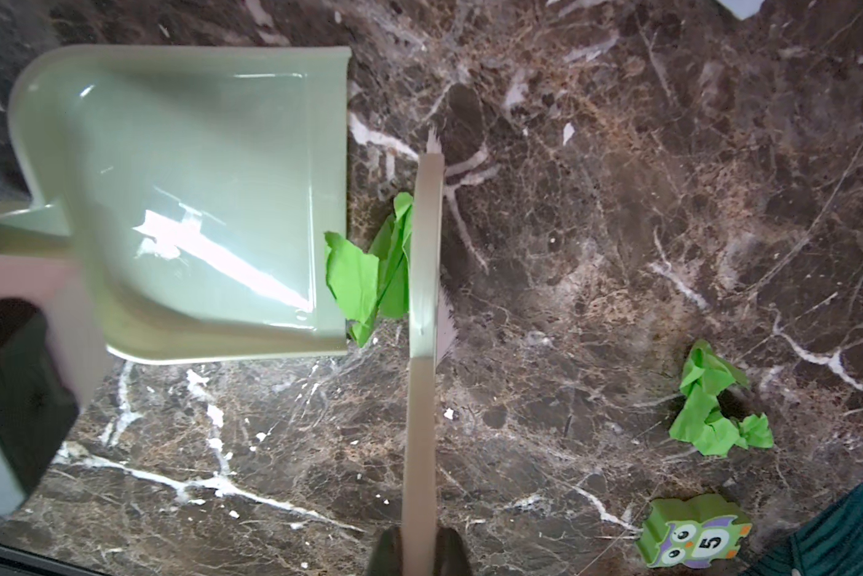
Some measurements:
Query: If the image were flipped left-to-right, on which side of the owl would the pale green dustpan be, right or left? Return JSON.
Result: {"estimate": "right"}
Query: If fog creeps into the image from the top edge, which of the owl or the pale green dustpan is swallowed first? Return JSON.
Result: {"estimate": "the pale green dustpan"}
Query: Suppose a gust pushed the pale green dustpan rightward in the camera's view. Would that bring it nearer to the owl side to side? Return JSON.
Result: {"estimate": "yes"}
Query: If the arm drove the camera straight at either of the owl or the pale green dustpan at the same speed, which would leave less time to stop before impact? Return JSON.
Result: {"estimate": "the pale green dustpan"}
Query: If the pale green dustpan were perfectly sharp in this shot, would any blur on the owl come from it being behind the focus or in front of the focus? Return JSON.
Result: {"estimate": "behind the focus"}
